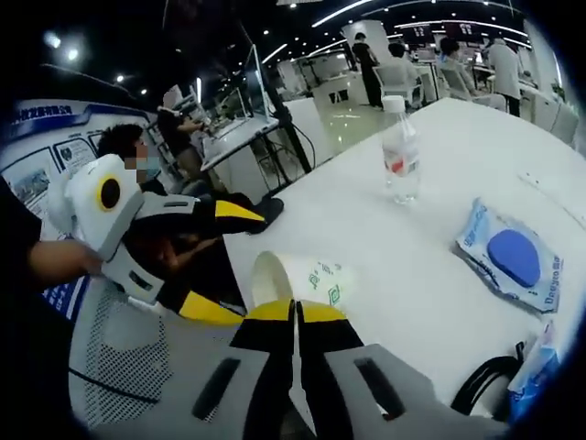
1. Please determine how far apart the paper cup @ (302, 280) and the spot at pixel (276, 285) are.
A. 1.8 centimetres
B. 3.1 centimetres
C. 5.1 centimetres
B
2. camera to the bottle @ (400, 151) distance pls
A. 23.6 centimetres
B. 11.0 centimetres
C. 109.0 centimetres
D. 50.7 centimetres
A
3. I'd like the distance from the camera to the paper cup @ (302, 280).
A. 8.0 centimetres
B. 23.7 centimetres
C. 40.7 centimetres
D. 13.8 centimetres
D
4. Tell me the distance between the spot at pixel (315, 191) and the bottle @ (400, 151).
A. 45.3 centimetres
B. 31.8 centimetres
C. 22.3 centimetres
C
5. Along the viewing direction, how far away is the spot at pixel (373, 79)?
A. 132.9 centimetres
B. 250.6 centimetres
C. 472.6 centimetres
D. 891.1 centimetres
B
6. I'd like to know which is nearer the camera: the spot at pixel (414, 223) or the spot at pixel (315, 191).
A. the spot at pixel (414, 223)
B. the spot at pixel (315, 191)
A
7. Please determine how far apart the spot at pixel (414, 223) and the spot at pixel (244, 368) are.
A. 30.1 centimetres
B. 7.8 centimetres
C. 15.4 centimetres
A
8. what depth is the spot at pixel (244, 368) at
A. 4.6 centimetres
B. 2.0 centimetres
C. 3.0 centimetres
A
